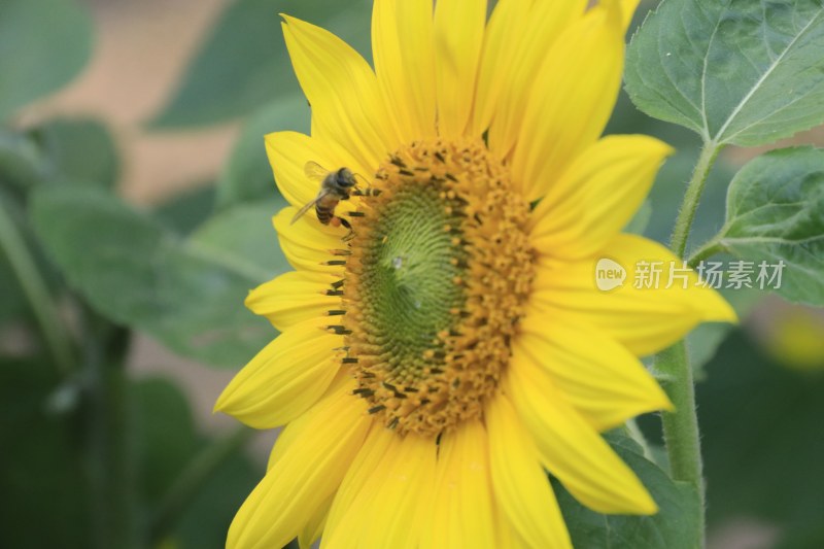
A grasp on the yellow petal at (629, 301) requires a jaw opening of about two centimetres.
A string stretched from the yellow petal at (629, 301) to the bee at (329, 193) would measure nine centimetres.
Comparing the bee at (329, 193) and the yellow petal at (629, 301), the smaller distance from the camera belongs to the yellow petal.
Between the flower disc florets at (435, 284) and the large green leaf at (165, 270), the one more in the foreground is the flower disc florets.
